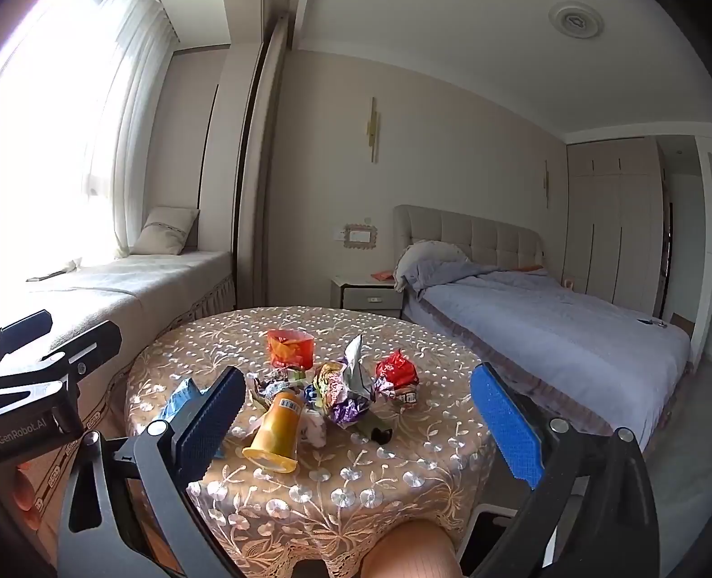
> What depth would a depth sensor at the camera report for the bed seen at (561, 330), in metres? Format: JSON
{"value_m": 0.915}
> Point (398, 165) or the cushion seen at (166, 231), which one's closer? Format: JSON
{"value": "cushion seen at (166, 231)"}
> Point (275, 318) and point (277, 131): which one is nearer to the camera? Format: JSON
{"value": "point (275, 318)"}
> Please report the distance between the lens and the red wrapper seen at (396, 373). In metres, please. Format: JSON
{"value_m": 0.420}
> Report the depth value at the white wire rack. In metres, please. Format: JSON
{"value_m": null}
> Report the depth value at point (336, 402). In metres, please. Format: JSON
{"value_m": 0.304}
> Can the camera see the nightstand right now? Format: JSON
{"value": true}
